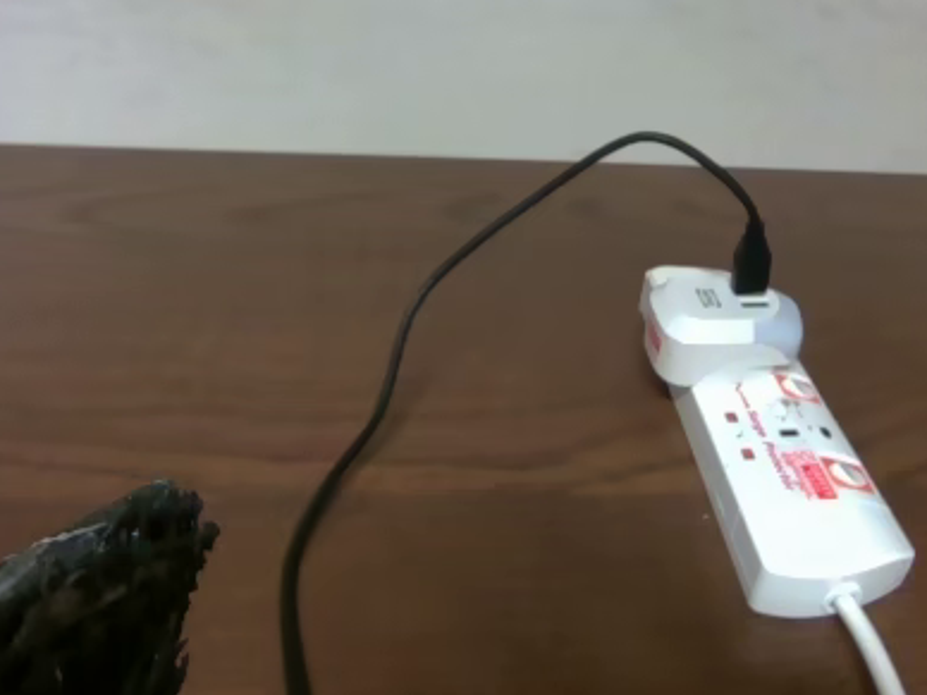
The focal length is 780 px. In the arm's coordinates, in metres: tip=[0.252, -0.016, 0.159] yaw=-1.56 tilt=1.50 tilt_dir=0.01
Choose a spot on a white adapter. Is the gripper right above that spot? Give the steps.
White adapter: at (818, 543)
Spot straight below the gripper: below the image
Gap right in the image ≈ 0.098 m
Gap up in the image ≈ 0.132 m
Image right, in the arm's axes = (cos(yaw), sin(yaw)) = (cos(-1.56), sin(-1.56)) = (0.011, -1.000)
Image up, in the arm's axes = (-sin(yaw), cos(yaw)) = (1.000, 0.011)
Move = gap right × image right + gap up × image up = 0.098 × (0.011, -1.000) + 0.132 × (1.000, 0.011) = (0.133, -0.097) m
New position = tip + move = (0.252, -0.016) + (0.133, -0.097) = (0.385, -0.113) m
Length of the move = √(0.133² + (-0.097)²) = 0.165 m
Lined up (within 0.02 m)? 0.165 ≥ 0.02, so no
